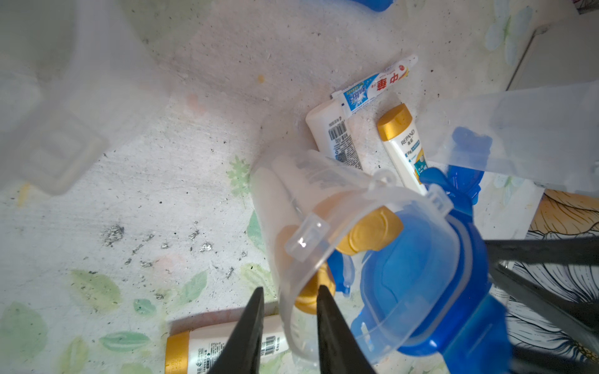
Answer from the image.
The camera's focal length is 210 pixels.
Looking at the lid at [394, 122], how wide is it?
27 millimeters wide.
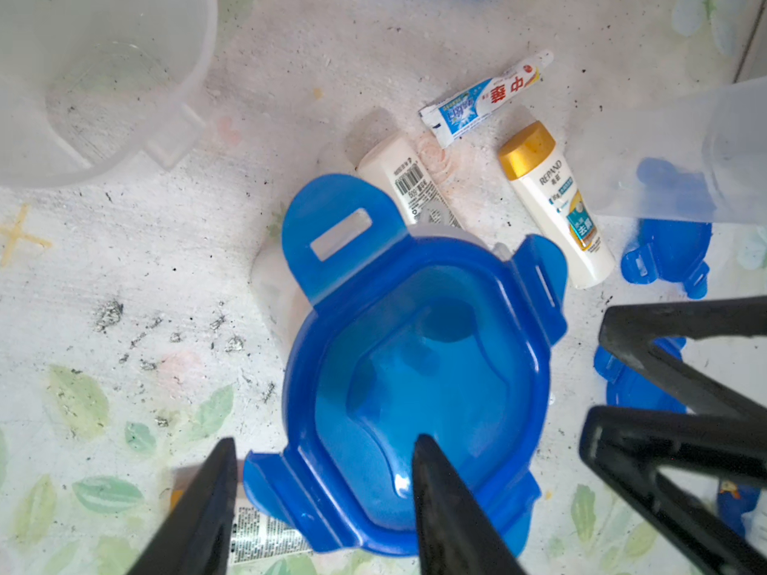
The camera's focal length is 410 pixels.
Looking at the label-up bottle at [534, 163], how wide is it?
35 millimeters wide.
